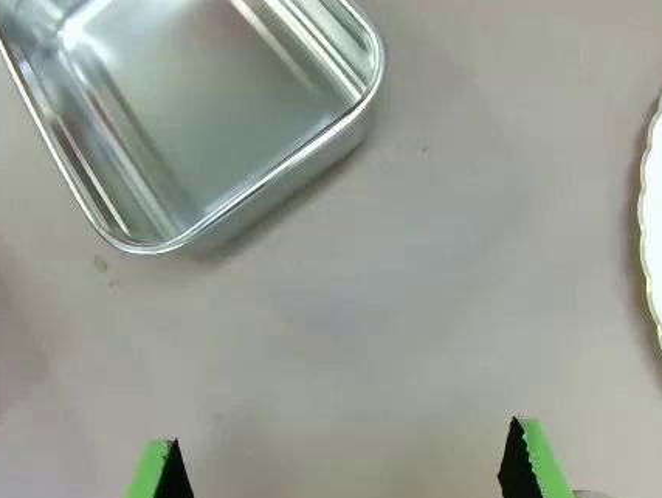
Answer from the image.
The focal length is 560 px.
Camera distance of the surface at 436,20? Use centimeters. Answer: ~25.0 cm.
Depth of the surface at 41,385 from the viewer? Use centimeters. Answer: ~24.5 cm.
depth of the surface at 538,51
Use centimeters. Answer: ~24.3 cm.
